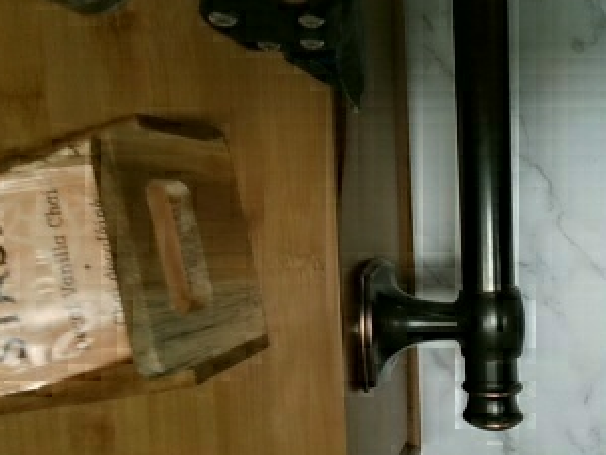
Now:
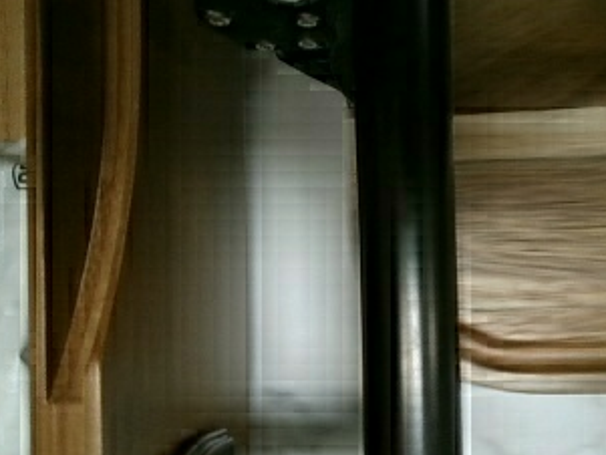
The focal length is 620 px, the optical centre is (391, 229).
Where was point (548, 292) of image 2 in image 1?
out of view
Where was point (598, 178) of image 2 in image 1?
out of view
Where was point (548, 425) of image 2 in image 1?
out of view
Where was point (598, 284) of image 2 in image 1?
out of view
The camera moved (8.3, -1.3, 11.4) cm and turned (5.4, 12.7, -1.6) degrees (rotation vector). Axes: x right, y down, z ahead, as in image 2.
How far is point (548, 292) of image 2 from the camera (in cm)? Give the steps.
In image 1: out of view, so can't triangulate
Estimated depth ≈ 19.5 cm
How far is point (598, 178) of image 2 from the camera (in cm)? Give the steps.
In image 1: out of view, so can't triangulate
Estimated depth ≈ 19.4 cm
